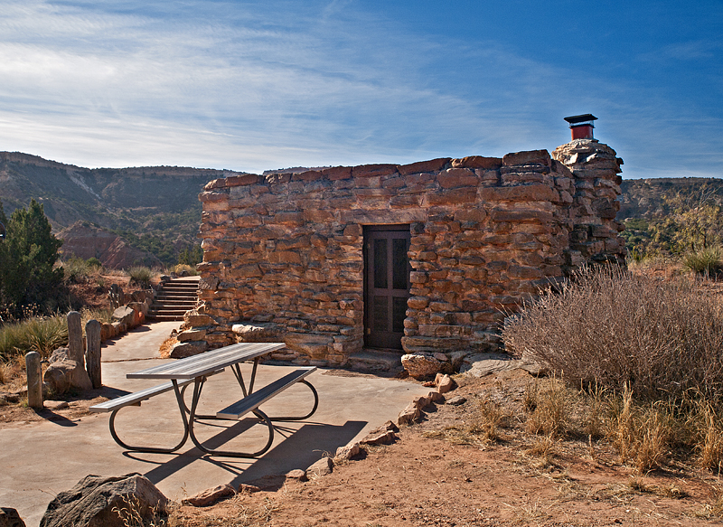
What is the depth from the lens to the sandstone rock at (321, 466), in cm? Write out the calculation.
Edge pixels: (306, 473), (332, 462)
Actual span across the line of sight ~ 20.2 cm
Span in pixels = sqrt((332 - 306)**2 + (473 - 462)**2) = 28 px
Focal length ~ 510 px
Depth = focal length * actual span / span in pixels = 510 * 20.2 / 28 = 367.9 cm
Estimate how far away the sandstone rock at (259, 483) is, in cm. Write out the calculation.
Edge pixels: (239, 484), (284, 482)
Actual span across the line of sight ~ 30.5 cm
Span in pixels = sqrt((284 - 239)**2 + (484 - 482)**2) = 45 px
Depth = focal length * actual span / span in pixels = 510 * 30.5 / 45 = 345.7 cm
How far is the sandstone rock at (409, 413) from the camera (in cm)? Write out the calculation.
Edge pixels: (397, 424), (419, 409)
Actual span across the line of sight ~ 24.4 cm
Span in pixels = sqrt((419 - 397)**2 + (424 - 409)**2) = 27 px
Depth = focal length * actual span / span in pixels = 510 * 24.4 / 27 = 460.9 cm
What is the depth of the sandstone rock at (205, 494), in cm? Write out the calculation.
Edge pixels: (184, 503), (230, 484)
Actual span across the line of sight ~ 31.2 cm
Span in pixels = sqrt((230 - 184)**2 + (503 - 484)**2) = 50 px
Depth = focal length * actual span / span in pixels = 510 * 31.2 / 50 = 318.2 cm
